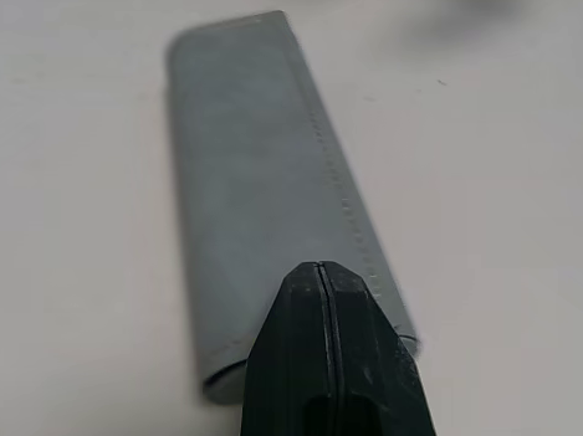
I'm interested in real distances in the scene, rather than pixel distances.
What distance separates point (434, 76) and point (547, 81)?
49mm

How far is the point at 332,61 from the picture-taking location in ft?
0.784

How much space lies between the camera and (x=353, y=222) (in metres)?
0.136

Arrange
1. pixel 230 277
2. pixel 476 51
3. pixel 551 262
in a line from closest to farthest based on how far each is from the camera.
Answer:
pixel 230 277, pixel 551 262, pixel 476 51

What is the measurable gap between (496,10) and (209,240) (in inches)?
8.46

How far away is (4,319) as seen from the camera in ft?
0.503

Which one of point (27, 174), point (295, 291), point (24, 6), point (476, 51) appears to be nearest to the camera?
point (295, 291)

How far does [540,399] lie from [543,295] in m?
0.035

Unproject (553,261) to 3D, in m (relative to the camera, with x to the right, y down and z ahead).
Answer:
(0.086, 0.014, 0.161)

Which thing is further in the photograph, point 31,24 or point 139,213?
point 31,24

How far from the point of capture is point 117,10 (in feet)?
0.913

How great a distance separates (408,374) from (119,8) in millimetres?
270

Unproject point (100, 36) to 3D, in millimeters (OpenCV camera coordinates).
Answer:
(-101, -95, 261)

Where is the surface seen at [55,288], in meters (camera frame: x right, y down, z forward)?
(-0.079, 0.024, 0.160)

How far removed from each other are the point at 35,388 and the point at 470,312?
5.22 inches

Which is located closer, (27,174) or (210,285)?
(210,285)

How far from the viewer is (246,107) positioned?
168 mm

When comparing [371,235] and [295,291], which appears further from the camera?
[371,235]

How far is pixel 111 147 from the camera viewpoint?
20.5cm

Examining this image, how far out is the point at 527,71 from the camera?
0.751 ft

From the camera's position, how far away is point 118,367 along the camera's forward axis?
14.2cm

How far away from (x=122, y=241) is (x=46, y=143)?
71mm

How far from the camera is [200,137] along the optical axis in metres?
0.162
